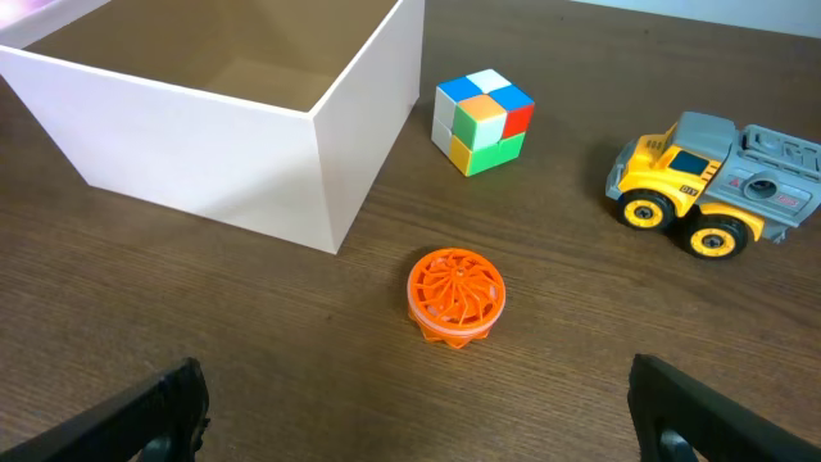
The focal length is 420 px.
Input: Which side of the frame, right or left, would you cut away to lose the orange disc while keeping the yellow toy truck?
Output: left
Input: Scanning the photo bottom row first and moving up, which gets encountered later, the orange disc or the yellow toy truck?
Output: the yellow toy truck
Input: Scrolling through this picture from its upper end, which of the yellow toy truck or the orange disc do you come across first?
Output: the yellow toy truck
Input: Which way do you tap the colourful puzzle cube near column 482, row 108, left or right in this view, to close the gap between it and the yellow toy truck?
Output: right
